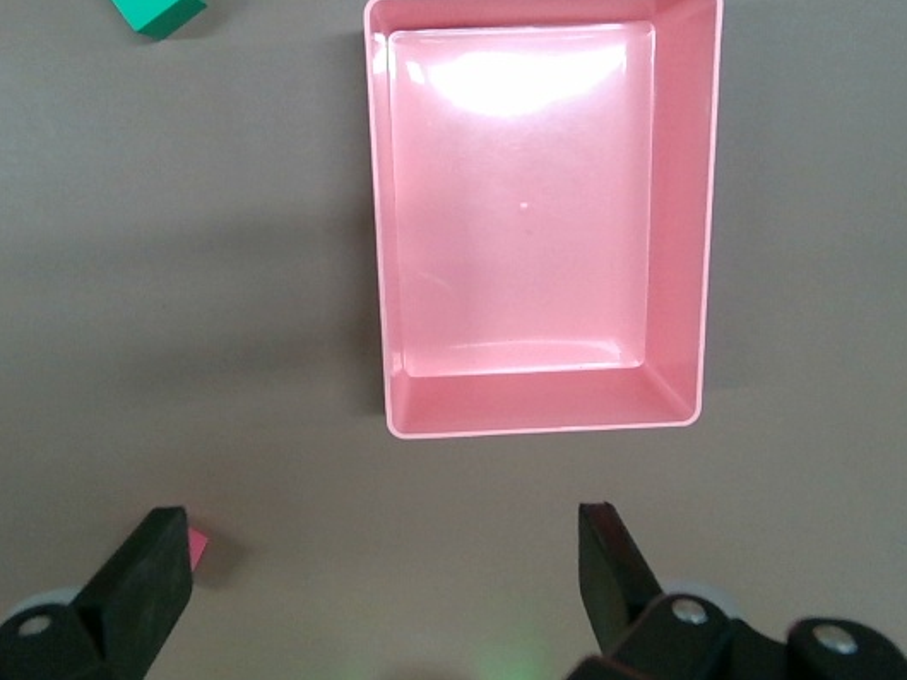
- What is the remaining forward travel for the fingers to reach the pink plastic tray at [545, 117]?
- Roughly 0.41 m.
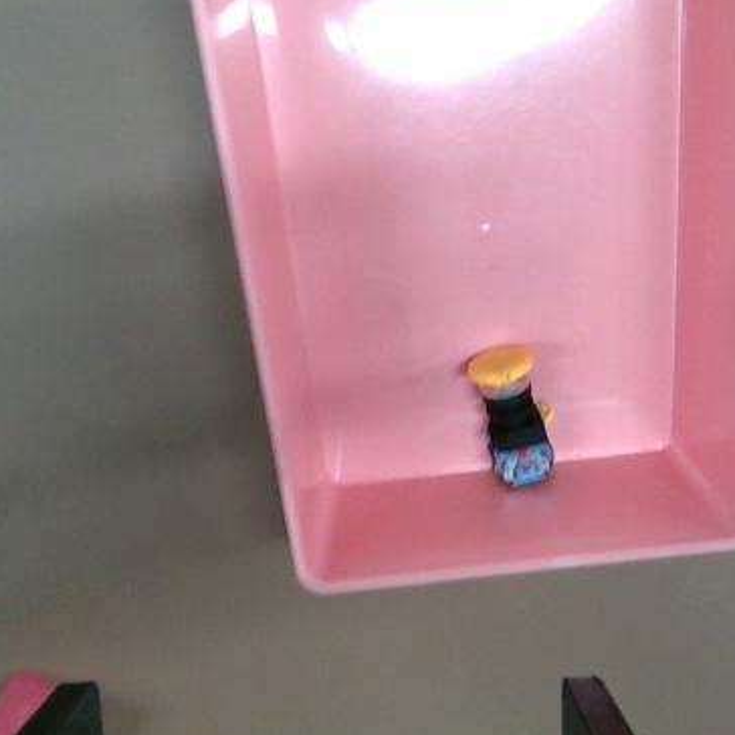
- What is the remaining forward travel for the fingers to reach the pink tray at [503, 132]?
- Roughly 0.28 m.
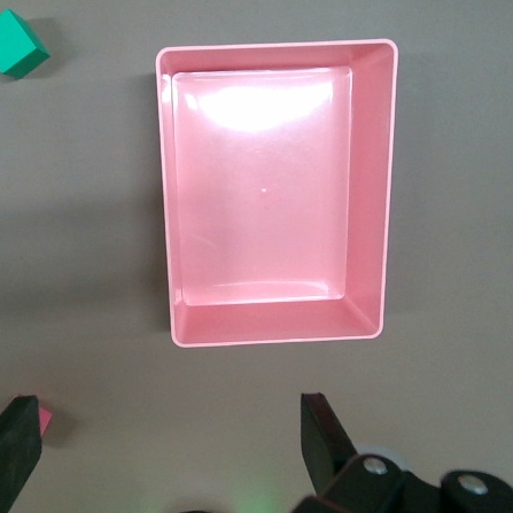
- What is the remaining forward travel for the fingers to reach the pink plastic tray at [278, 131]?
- Roughly 0.40 m.
